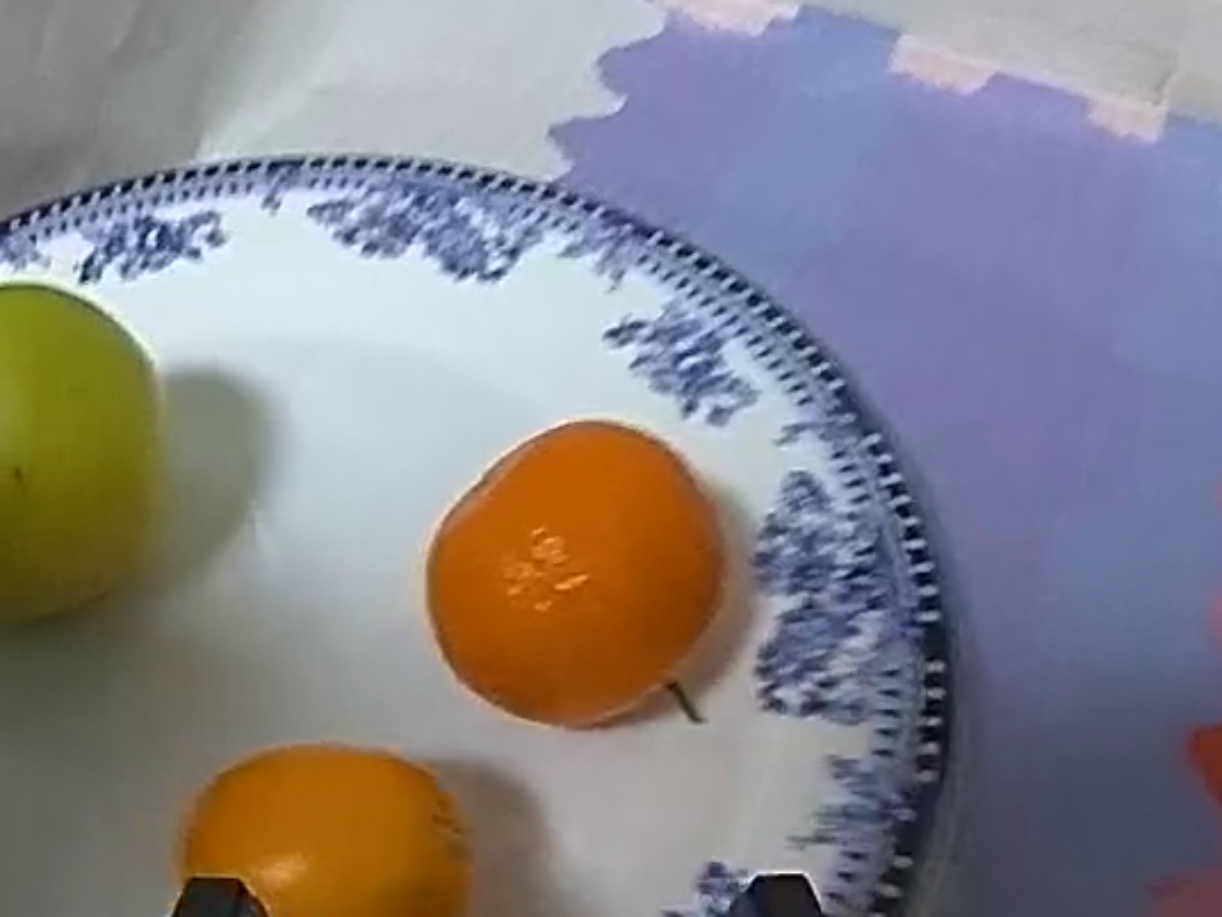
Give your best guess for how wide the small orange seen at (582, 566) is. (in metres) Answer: Close to 0.040 m.
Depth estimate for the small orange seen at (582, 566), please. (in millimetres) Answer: Estimated at 176 mm.
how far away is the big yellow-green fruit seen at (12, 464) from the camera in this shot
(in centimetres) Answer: Roughly 18.7 cm from the viewpoint.
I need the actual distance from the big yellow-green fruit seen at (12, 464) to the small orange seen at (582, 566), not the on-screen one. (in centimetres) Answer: I'd say 8.0 cm.
